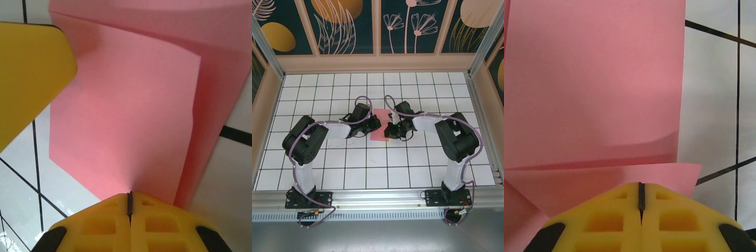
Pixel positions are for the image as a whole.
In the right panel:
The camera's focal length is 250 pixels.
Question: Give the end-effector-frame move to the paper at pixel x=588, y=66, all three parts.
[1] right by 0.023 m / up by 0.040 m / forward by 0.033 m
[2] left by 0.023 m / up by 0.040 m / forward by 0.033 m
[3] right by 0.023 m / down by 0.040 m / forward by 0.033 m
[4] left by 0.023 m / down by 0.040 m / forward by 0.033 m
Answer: [2] left by 0.023 m / up by 0.040 m / forward by 0.033 m

